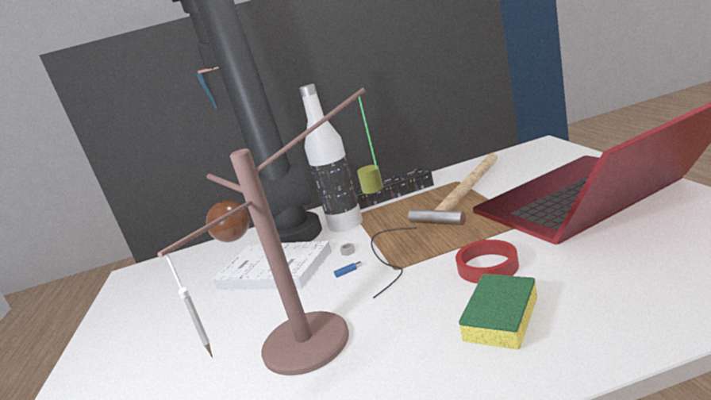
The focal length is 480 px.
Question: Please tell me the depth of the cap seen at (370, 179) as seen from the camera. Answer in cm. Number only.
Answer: 61.8

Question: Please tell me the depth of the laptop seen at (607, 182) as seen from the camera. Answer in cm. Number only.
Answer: 68.0

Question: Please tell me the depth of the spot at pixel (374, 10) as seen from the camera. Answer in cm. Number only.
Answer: 125.6

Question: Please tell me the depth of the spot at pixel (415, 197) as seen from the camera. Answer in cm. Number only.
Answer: 108.7

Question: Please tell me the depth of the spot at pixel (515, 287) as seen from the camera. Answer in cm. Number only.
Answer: 63.8

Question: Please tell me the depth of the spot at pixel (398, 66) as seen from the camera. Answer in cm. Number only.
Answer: 131.2

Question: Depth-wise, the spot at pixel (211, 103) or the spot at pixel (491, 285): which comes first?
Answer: spot at pixel (491, 285)

